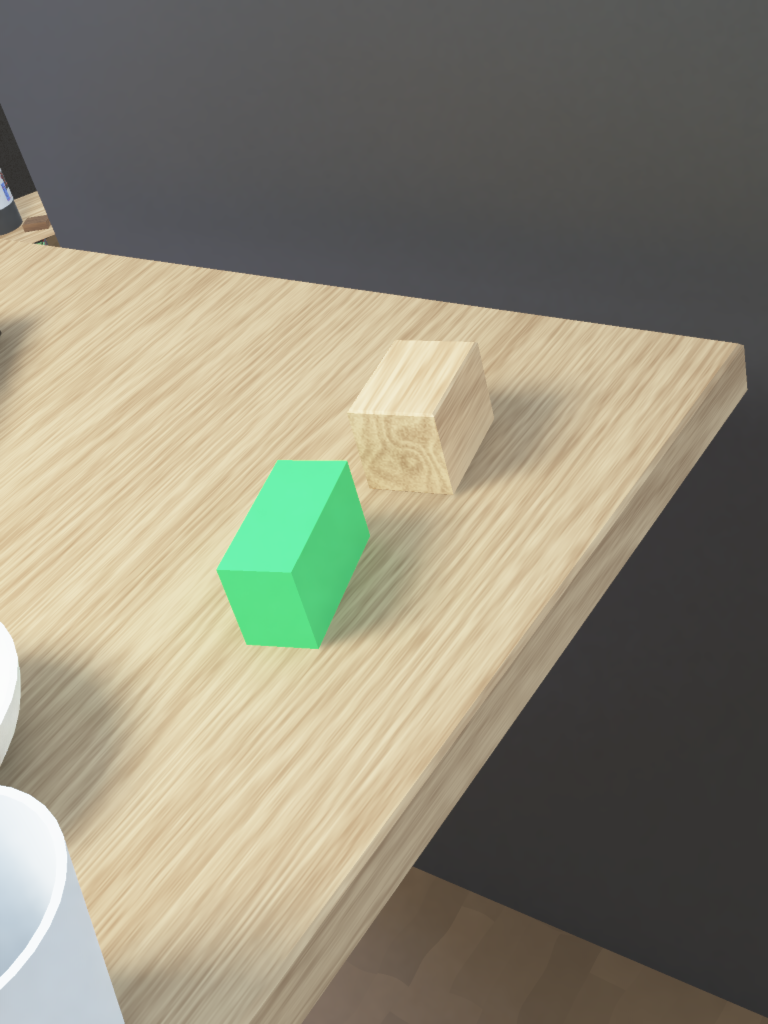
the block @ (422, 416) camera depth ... 58 cm
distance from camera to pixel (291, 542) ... 54 cm
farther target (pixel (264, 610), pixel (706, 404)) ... Pixel (706, 404)
